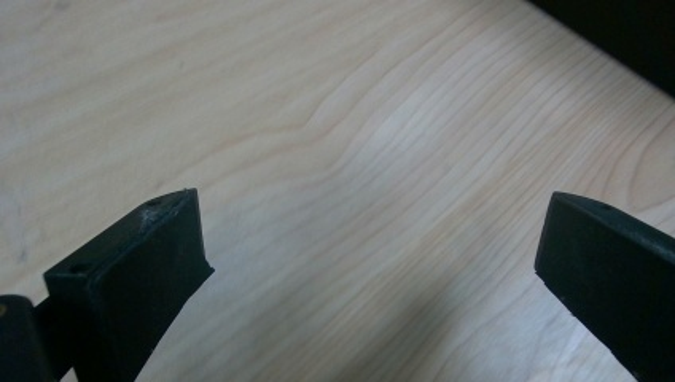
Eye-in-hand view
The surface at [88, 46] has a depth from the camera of 182 millimeters.
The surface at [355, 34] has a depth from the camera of 186 millimeters.
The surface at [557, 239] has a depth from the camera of 82 millimeters.
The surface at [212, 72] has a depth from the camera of 174 millimeters.
